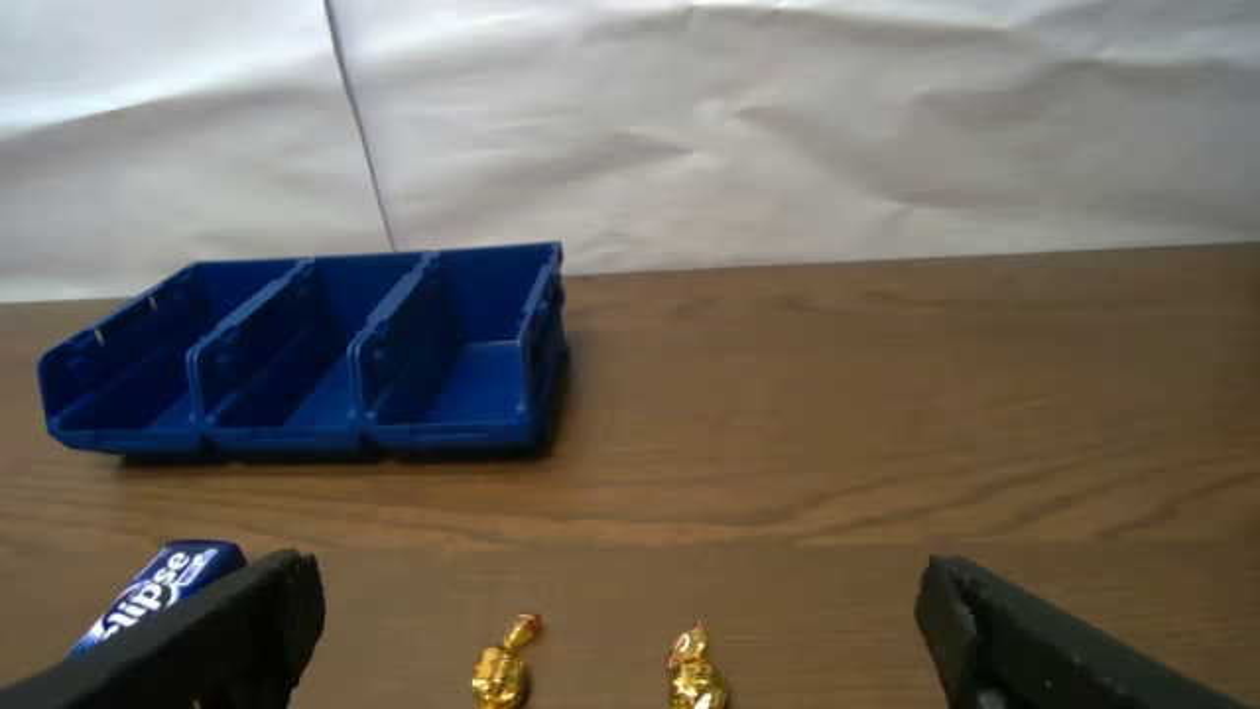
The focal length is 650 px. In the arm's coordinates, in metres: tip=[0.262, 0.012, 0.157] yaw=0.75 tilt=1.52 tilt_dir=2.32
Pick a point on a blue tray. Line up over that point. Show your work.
Blue tray: at (365, 353)
Going straight down, the gripper lands: below the image
Gap right in the image ≈ -0.161 m
Gap up in the image ≈ 0.241 m
Image right, in the arm's axes = (cos(yaw), sin(yaw)) = (cos(0.75), sin(0.75)) = (0.732, 0.682)
Image up, in the arm's axes = (-sin(yaw), cos(yaw)) = (-0.682, 0.732)
Move = gap right * image right + gap up * image up = -0.161 * (0.732, 0.682) + 0.241 * (-0.682, 0.732) = (-0.282, 0.067) m
Target = tip + move = (0.262, 0.012) + (-0.282, 0.067) = (-0.020, 0.079) m
Length of the move = sqrt((-0.282)^2 + 0.067^2) = 0.290 m
Lined up to begin with (within 0.02 m)? 0.290 >= 0.02, so no
